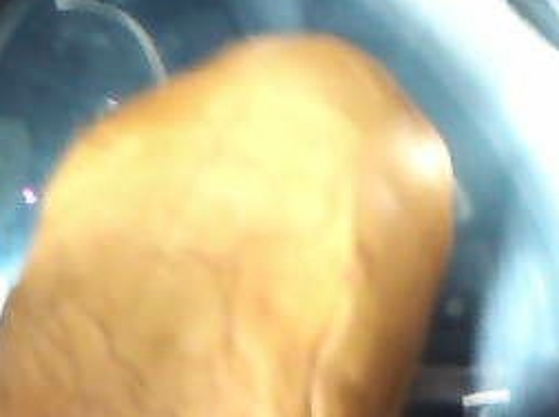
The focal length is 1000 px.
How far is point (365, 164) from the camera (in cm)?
11.7
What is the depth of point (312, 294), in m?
0.109
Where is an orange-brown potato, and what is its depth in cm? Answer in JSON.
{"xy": [213, 327], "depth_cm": 10.7}
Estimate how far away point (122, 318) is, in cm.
10.9
